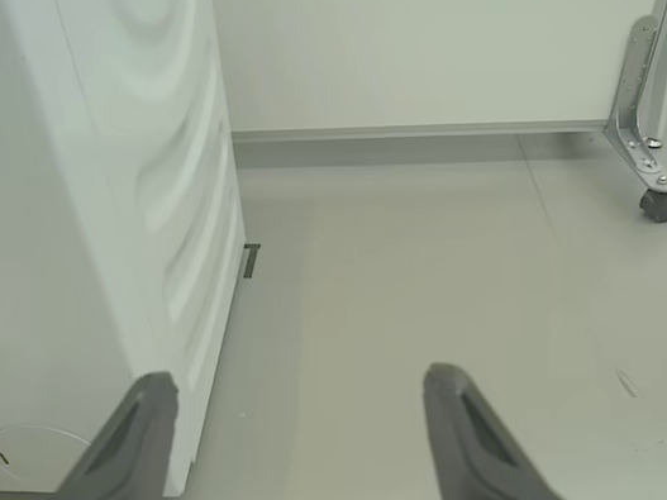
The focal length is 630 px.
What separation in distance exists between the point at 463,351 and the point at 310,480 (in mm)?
247

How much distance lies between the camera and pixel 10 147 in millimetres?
346

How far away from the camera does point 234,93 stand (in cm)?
101.3

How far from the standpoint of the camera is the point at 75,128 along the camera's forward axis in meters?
0.370

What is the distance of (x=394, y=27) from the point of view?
3.145 ft

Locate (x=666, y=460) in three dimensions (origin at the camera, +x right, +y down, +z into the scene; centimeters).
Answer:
(33.0, 20.8, 61.6)

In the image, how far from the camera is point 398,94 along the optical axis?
1021 millimetres

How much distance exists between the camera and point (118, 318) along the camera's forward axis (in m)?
0.431

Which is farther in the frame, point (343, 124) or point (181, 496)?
point (343, 124)

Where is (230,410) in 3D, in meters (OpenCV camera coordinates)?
(-0.113, 0.181, 0.687)

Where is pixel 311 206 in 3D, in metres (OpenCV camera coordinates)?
(-0.033, -0.066, 1.016)

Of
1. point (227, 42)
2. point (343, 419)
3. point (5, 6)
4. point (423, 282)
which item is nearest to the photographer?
point (5, 6)

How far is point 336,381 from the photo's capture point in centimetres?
71.7

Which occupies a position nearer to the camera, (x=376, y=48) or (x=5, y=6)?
(x=5, y=6)

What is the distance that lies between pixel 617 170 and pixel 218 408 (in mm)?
762

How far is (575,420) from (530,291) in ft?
0.687

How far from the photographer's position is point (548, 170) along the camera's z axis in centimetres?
107.1

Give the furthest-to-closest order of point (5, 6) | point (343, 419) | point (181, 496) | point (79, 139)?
1. point (343, 419)
2. point (181, 496)
3. point (79, 139)
4. point (5, 6)

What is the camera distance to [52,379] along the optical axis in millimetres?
466

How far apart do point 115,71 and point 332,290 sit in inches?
18.76

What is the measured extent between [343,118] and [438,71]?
162mm

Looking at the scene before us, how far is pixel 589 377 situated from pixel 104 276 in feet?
1.788
